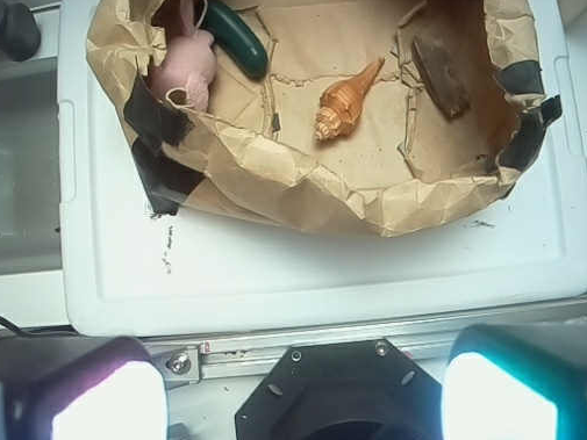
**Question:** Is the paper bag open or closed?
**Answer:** The paper bag is open.

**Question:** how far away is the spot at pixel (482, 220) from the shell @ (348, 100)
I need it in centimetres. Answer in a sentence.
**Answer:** The Euclidean distance from the shell @ (348, 100) to the spot at pixel (482, 220) measures 13.4 cm.

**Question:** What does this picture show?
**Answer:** It shows an open brown paper bag on a white plastic surface, holding an orange-brown spiral shell, a dark green rounded object, a pink object and a piece of brown wood, with parts of a gripper at the bottom.

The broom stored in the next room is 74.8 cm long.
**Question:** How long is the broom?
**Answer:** The broom is 74.8 cm long.

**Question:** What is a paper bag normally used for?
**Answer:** It is normally used for holding and carrying things.

